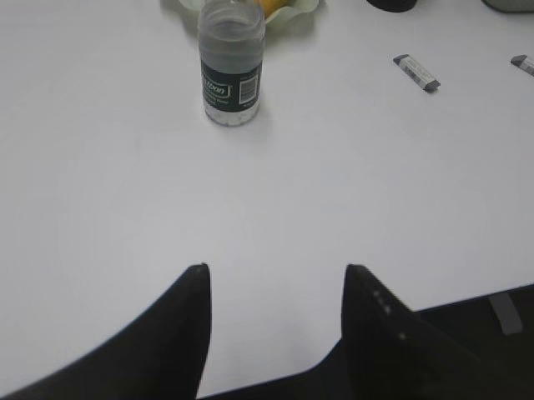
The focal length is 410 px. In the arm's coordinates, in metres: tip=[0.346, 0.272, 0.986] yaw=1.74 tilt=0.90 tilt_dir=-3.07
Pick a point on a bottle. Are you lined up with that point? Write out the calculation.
Bottle: pixel (230, 24)
Where the gripper would land if it went straight down: (234, 377)
Error right in the image ≈ -0.021 m
Error up in the image ≈ 0.241 m
Image right, in the arm's axes = (cos(yaw), sin(yaw)) = (cos(1.74), sin(1.74)) = (-0.168, 0.986)
Image up, in the arm's axes = (-sin(yaw), cos(yaw)) = (-0.986, -0.168)
Move = error right * image right + error up * image up = -0.021 * (-0.168, 0.986) + 0.241 * (-0.986, -0.168) = (-0.234, -0.061) m
Target = tip + move = (0.346, 0.272) + (-0.234, -0.061) = (0.112, 0.211) m
Distance to move = sqrt((-0.234)^2 + (-0.061)^2) = 0.242 m
Lined up (within 0.02 m)? 0.242 >= 0.02, so no
